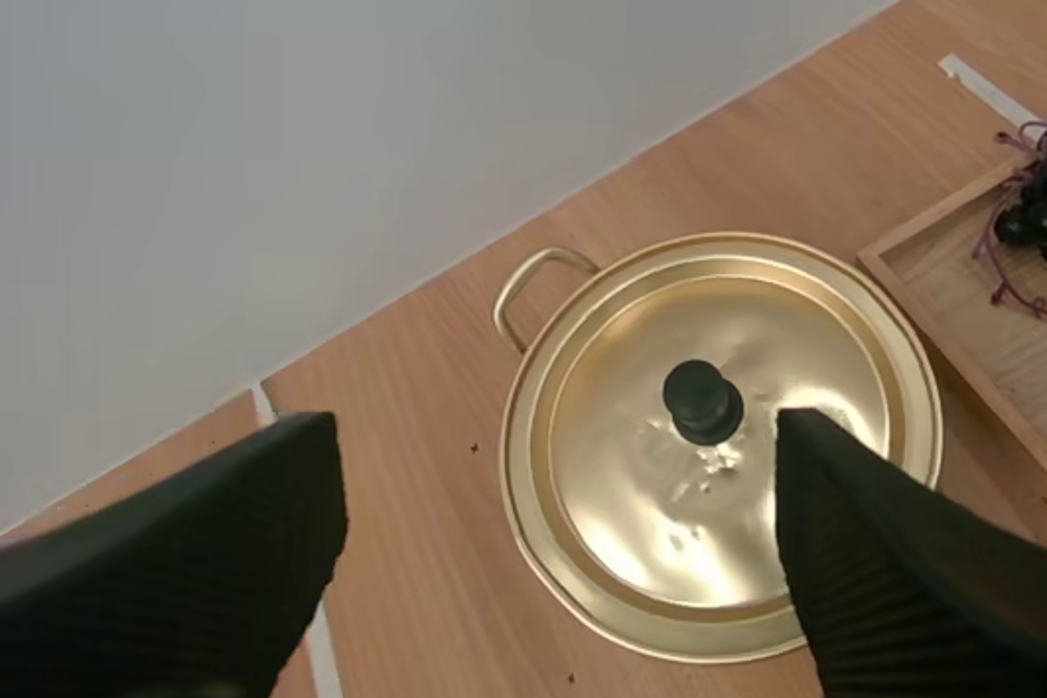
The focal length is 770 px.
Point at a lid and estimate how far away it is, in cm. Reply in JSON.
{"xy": [783, 375], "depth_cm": 29.6}
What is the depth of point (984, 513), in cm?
31.9
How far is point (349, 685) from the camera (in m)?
0.351
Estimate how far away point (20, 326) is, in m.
0.360
